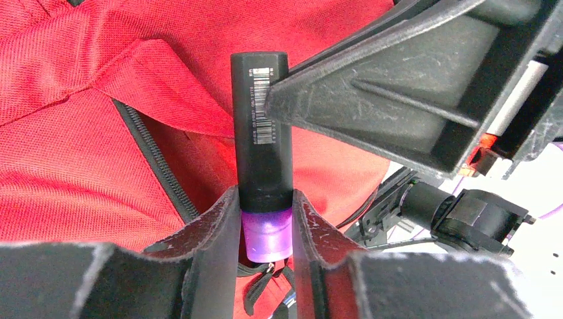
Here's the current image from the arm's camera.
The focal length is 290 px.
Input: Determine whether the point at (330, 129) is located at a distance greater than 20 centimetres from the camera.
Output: no
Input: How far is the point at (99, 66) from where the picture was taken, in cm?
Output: 15.6 centimetres
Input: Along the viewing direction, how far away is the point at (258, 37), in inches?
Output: 8.1 inches
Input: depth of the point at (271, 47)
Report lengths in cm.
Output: 21.2 centimetres
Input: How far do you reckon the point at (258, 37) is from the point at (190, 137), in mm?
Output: 89 millimetres
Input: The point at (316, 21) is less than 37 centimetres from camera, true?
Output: yes
